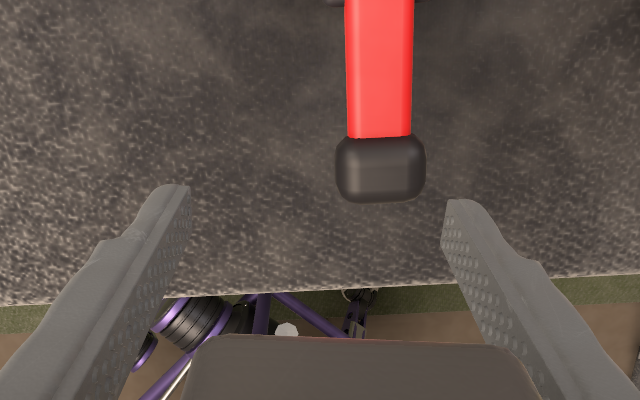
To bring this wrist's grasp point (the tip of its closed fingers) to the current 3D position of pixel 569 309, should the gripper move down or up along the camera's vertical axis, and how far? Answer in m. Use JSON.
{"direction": "down", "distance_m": 0.019}

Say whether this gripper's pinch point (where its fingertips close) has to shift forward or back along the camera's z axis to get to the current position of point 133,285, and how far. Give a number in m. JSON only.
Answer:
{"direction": "back", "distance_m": 0.057}

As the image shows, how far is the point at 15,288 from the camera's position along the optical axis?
420 mm

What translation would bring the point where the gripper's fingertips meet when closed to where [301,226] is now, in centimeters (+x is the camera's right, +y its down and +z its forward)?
(-1.4, 1.5, 23.2)

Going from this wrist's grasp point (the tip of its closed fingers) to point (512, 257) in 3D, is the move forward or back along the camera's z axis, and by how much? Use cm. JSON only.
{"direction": "back", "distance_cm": 3.7}

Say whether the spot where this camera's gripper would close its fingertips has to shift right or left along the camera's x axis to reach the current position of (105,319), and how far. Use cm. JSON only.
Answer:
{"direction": "left", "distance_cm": 4.1}

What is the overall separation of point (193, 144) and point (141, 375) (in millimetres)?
1207

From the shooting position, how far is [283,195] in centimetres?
38.9

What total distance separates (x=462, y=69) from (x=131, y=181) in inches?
9.71

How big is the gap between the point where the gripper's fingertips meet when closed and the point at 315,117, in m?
0.206

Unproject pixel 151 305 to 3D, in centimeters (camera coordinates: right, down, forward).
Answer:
(-4.0, 2.5, 12.4)

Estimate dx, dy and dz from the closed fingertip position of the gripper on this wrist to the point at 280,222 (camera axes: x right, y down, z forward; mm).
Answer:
(-30, 12, 230)

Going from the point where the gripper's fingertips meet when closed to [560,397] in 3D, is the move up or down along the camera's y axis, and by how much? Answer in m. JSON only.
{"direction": "down", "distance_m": 0.029}

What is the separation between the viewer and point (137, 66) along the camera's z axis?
13.69 inches

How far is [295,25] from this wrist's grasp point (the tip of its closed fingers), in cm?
20.7

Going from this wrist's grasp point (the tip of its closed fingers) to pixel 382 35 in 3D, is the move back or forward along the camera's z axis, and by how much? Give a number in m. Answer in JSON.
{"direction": "forward", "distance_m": 0.058}

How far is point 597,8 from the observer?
1.106ft

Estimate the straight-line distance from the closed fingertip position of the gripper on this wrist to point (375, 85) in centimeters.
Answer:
9.1

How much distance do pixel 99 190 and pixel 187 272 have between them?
0.300 ft

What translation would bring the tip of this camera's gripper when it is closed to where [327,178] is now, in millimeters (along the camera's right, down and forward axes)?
(6, -21, 216)
